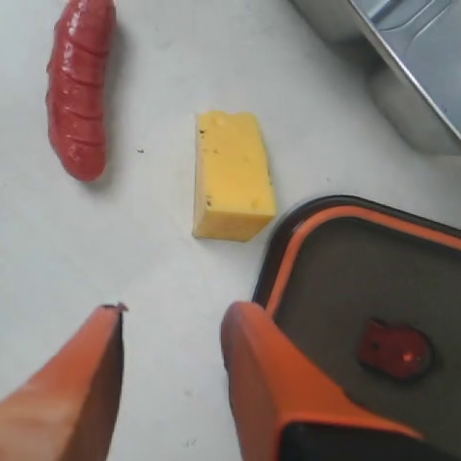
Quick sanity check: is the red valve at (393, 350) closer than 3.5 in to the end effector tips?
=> no
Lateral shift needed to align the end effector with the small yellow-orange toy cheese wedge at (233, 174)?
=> right by 1.1 in
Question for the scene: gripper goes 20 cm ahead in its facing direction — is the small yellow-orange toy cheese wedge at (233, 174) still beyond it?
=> no
